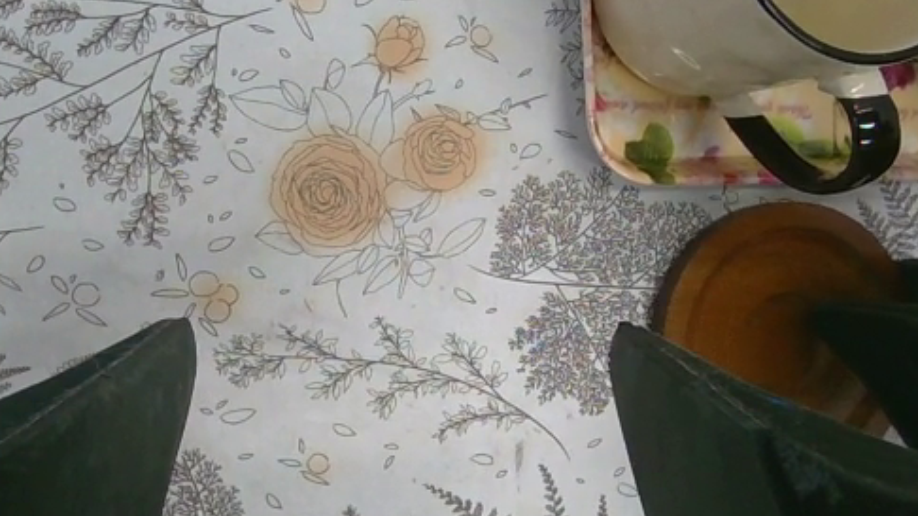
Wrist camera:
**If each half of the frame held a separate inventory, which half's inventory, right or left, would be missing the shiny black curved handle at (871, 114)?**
left

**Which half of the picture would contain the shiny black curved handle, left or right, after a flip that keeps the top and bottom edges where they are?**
left

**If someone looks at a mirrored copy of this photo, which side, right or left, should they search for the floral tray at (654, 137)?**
left

